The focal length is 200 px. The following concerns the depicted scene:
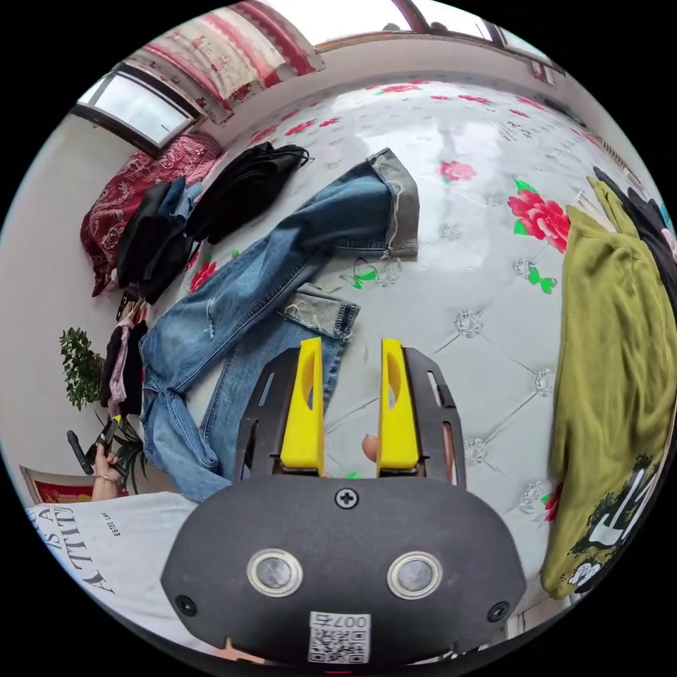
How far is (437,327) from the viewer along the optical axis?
0.204 m

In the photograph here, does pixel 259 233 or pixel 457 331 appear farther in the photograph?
pixel 259 233

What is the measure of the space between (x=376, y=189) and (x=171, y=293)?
2.302 ft

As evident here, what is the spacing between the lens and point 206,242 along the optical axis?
1.593 feet

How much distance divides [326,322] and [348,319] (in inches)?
1.25

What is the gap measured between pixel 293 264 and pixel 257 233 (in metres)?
0.213

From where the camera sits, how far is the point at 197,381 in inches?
13.50

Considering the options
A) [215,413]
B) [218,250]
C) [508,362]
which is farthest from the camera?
[218,250]

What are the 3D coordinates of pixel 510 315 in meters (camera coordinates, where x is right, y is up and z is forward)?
(0.193, 0.034, 0.173)

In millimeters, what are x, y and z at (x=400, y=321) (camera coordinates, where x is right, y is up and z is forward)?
(69, 28, 221)

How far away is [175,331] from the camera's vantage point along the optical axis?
15.93 inches

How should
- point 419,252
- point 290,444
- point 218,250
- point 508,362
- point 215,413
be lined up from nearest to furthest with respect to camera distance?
point 290,444 → point 508,362 → point 419,252 → point 215,413 → point 218,250

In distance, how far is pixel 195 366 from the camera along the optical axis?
0.339 metres

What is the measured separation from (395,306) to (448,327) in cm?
6.6

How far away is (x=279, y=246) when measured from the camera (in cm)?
25.2

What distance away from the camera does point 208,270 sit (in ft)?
1.420

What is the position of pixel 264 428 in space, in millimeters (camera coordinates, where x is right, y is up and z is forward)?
(-29, -32, 69)

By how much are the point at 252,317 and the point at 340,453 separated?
22.9 centimetres

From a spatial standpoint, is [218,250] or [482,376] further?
[218,250]

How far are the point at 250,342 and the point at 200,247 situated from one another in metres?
0.472

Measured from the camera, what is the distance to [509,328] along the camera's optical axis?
0.562 ft

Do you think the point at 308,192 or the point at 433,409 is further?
the point at 308,192

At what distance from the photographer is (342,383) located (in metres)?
0.232
